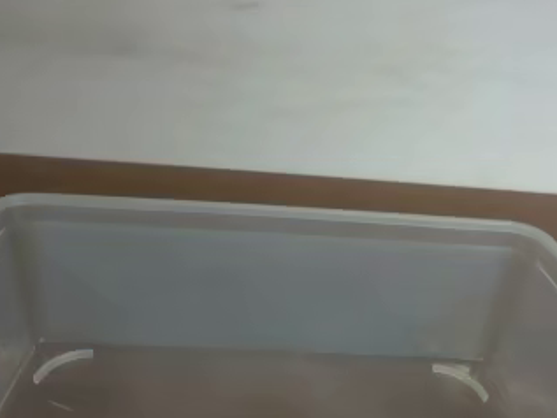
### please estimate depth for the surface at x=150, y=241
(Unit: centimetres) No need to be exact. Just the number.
33

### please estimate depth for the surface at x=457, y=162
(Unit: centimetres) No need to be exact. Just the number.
64

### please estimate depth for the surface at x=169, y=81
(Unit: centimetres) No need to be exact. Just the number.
61

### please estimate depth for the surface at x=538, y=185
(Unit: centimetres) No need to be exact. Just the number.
65

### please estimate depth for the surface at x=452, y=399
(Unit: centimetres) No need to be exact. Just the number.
34

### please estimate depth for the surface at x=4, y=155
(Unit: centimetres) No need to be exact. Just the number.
64

